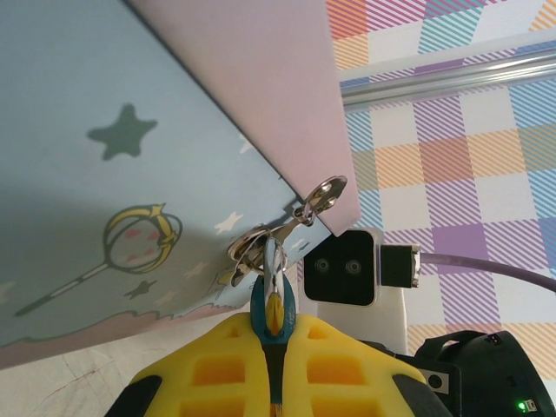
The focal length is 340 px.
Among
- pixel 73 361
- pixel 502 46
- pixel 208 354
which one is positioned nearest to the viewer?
pixel 208 354

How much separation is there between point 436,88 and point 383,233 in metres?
0.311

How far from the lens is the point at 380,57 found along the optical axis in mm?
636

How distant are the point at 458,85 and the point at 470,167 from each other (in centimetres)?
16.6

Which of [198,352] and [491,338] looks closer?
[198,352]

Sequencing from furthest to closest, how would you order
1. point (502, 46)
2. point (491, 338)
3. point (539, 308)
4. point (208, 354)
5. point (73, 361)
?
point (502, 46) → point (539, 308) → point (491, 338) → point (73, 361) → point (208, 354)

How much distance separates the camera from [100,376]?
0.550ft

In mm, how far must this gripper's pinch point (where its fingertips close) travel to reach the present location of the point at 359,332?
118

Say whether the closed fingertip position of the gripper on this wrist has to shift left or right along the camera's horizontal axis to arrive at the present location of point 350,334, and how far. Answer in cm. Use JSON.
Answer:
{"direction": "right", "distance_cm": 4.4}

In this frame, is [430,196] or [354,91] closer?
[430,196]

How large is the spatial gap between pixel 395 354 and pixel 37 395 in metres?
0.166

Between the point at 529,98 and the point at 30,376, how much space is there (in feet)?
2.711

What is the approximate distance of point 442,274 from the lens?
62.0 centimetres

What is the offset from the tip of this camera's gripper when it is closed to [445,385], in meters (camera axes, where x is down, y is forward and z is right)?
(0.048, 0.068, 0.081)

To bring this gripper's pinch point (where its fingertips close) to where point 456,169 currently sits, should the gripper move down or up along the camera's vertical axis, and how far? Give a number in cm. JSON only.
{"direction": "up", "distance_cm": 11.2}

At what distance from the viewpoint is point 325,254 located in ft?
0.636

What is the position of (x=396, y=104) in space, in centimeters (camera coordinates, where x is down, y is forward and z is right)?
(-22.2, 71.7, 26.1)

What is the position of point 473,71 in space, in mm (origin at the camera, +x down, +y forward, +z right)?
(-269, 659, 390)

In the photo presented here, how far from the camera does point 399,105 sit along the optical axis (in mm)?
716

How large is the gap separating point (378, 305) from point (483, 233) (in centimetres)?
53.5

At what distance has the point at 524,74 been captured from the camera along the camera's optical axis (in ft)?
2.090

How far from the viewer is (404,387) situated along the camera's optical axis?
0.059 meters

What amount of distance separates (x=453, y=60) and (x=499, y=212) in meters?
0.301

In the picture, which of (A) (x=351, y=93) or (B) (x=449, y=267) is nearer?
(B) (x=449, y=267)

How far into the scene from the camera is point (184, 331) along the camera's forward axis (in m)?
0.246

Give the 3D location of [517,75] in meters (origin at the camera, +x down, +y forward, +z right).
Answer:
(-0.255, 0.640, 0.463)

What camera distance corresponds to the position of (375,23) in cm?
54.9
